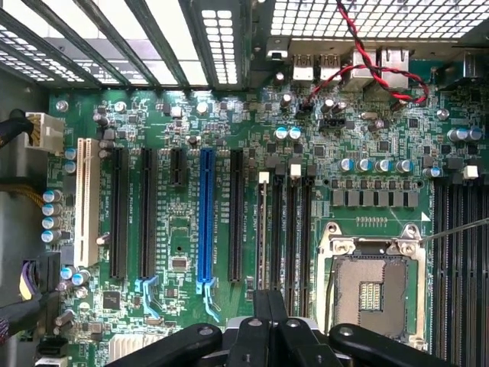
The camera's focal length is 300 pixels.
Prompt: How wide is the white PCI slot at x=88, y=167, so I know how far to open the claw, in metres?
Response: 0.015

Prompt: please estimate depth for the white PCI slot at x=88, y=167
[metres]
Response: 0.198

